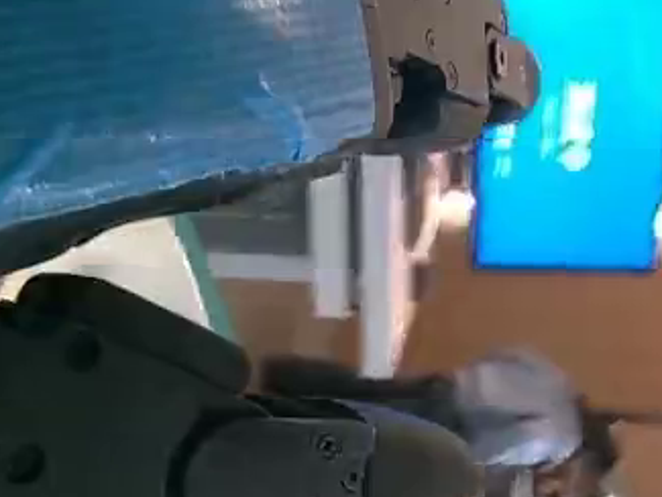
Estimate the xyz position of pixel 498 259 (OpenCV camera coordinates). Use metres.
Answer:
(0.264, 0.019, 1.249)

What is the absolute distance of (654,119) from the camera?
3.722 ft

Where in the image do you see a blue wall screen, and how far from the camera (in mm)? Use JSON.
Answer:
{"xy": [577, 98], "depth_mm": 1130}

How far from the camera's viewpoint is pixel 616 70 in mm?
1111

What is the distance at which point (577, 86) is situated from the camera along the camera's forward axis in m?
1.12

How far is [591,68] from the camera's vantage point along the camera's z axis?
111.2 centimetres

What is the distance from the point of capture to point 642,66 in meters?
1.11

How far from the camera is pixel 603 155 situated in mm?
1163

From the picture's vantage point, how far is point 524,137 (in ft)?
3.81

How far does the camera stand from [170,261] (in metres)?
0.39
